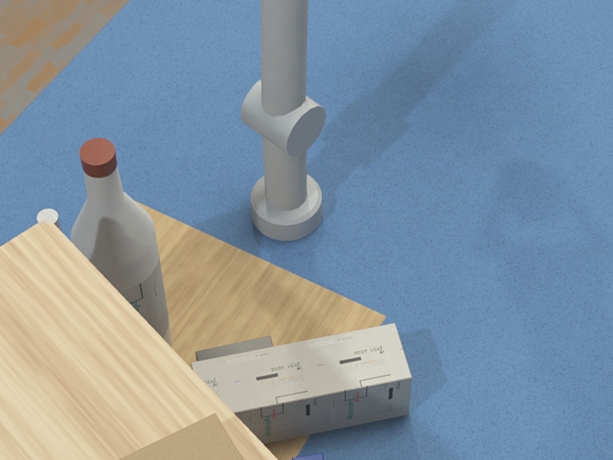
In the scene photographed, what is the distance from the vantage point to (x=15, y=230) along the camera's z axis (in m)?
1.60

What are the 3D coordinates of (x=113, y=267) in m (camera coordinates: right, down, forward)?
(-0.171, 0.034, 1.339)

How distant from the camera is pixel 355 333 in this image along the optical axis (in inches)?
56.41

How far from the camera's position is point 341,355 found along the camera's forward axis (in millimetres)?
1419

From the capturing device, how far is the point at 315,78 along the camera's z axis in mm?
1724

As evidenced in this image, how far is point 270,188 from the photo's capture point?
1.54m

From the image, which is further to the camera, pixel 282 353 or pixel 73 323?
pixel 282 353

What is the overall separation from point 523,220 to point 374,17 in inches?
13.30

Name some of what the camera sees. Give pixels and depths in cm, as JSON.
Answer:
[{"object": "box", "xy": [313, 383], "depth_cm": 140.0}]

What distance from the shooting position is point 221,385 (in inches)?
55.14

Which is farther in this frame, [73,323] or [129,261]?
[129,261]

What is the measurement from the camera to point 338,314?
1529mm

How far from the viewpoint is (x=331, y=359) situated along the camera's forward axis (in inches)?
55.74

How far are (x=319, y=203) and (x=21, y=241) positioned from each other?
0.44 metres

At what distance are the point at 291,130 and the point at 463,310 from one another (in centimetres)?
26.3

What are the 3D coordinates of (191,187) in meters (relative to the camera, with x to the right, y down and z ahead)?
(-0.124, -0.046, 1.631)

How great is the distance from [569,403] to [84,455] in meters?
0.56
